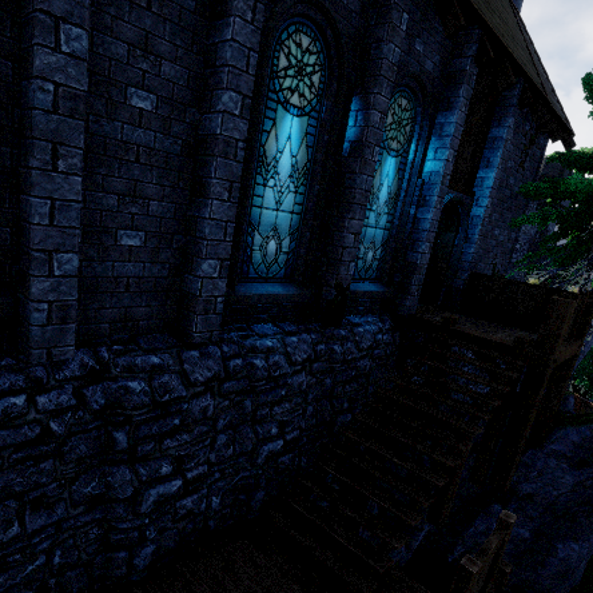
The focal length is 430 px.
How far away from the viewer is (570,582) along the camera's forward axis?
1215 centimetres

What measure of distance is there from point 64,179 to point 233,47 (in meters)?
2.45

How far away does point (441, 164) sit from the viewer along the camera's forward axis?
962 centimetres

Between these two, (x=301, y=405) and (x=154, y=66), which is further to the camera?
(x=301, y=405)

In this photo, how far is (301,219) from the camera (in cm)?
730

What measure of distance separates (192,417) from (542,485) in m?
9.92

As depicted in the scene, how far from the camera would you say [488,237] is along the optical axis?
46.0 ft

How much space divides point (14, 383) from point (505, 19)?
1340cm

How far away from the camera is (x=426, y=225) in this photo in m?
9.82

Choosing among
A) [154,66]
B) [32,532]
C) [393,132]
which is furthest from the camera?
[393,132]

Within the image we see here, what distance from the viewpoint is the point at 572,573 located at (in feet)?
39.1

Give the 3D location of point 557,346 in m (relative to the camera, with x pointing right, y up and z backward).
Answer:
(4.77, -0.98, -8.43)

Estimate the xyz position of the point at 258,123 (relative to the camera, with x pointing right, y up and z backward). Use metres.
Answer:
(-0.55, 2.28, -5.90)

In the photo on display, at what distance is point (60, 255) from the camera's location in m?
3.97

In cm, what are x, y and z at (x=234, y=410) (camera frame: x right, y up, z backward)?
(-94, -170, -611)

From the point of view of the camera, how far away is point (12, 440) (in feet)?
12.4

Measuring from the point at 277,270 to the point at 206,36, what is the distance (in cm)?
336

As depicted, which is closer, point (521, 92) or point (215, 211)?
point (215, 211)

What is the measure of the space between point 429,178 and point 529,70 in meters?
4.99

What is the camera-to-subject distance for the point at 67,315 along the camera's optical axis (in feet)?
13.6

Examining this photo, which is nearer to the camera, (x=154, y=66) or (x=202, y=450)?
(x=154, y=66)

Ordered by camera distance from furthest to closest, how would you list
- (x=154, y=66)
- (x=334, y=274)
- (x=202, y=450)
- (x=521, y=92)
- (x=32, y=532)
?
(x=521, y=92) → (x=334, y=274) → (x=202, y=450) → (x=154, y=66) → (x=32, y=532)

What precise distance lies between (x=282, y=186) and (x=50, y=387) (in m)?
4.38
